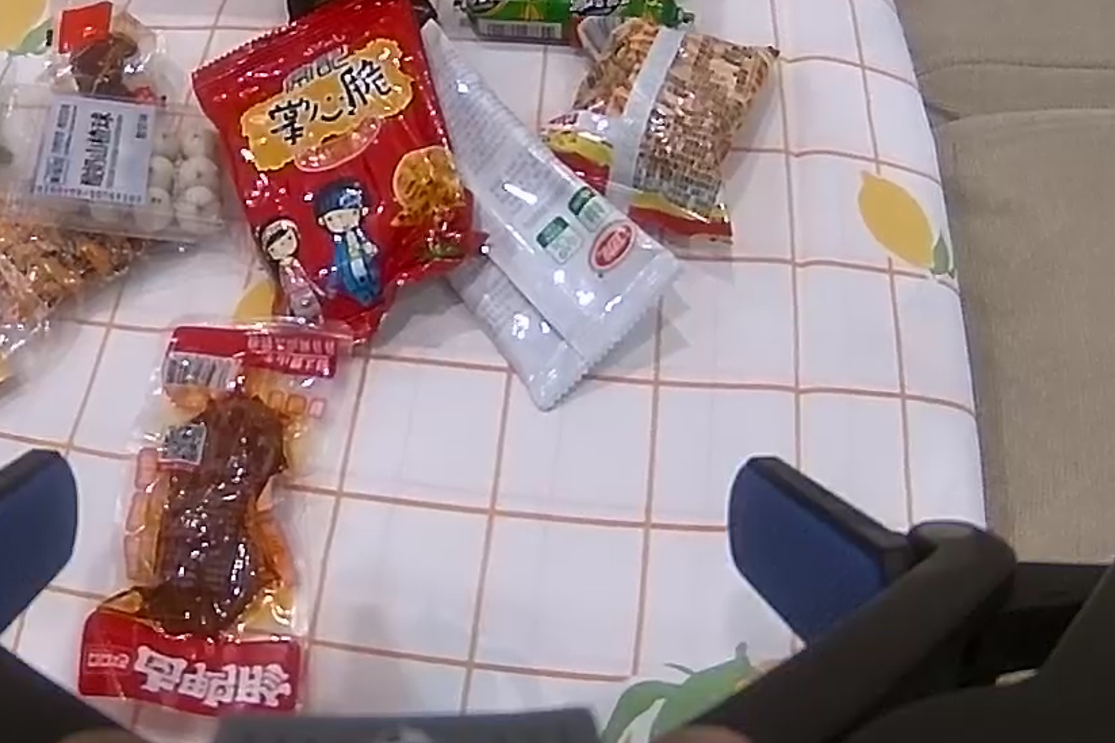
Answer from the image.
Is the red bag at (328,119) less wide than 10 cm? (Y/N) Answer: Y
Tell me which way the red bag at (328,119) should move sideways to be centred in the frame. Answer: Right
